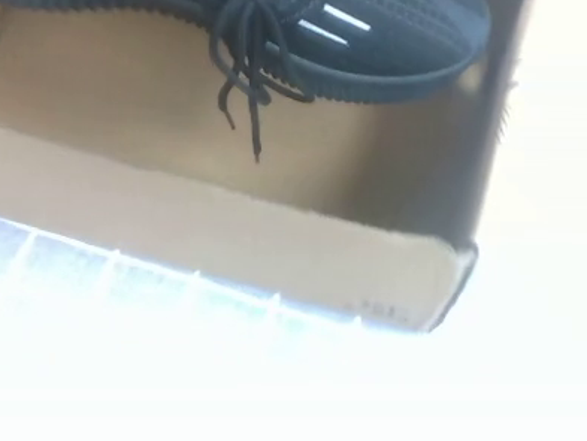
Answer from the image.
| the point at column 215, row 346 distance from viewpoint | 50.6cm |
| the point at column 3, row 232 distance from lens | 53.3cm |
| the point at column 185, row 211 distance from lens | 43.5cm |
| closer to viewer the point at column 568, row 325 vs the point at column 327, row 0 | The point at column 327, row 0 |
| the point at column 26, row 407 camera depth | 49.1cm |
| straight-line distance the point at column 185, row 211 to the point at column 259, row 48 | 8.8cm |
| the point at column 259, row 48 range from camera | 44.5cm |
